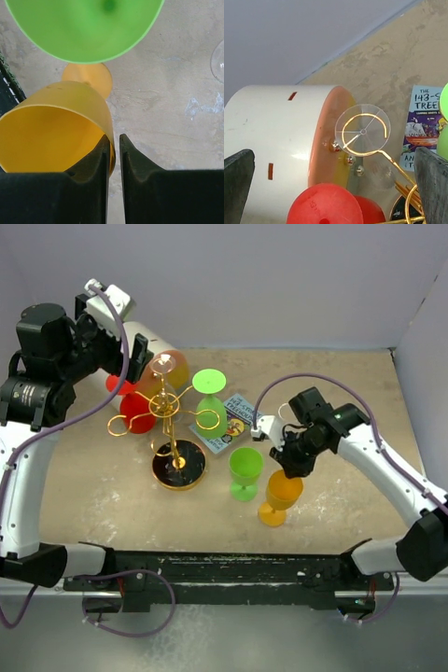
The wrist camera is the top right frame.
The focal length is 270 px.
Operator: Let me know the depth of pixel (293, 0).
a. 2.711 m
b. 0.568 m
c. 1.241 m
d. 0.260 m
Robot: b
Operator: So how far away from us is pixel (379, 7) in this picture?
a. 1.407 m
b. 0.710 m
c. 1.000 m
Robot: b
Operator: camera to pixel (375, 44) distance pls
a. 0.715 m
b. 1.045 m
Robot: a
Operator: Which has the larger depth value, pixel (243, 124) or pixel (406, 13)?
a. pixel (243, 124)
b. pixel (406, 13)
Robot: b
